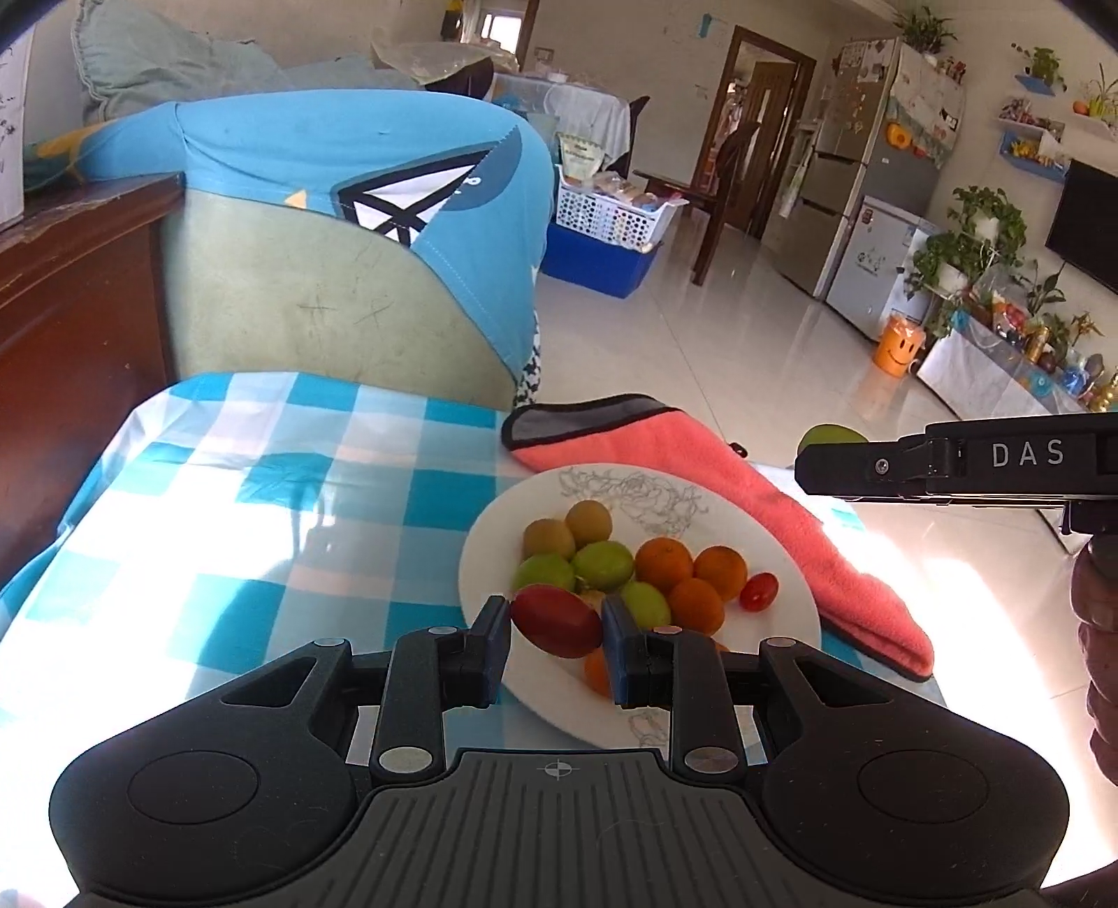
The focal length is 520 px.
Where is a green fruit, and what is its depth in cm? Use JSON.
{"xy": [603, 566], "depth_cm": 26.4}
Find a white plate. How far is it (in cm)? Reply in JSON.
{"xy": [650, 502], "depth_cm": 33.9}
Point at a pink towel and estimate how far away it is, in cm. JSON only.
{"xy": [634, 430], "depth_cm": 38.3}
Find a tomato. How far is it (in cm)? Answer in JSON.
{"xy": [759, 594], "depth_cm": 27.6}
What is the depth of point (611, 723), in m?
0.209
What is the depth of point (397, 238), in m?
0.328
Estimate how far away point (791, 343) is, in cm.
185.9
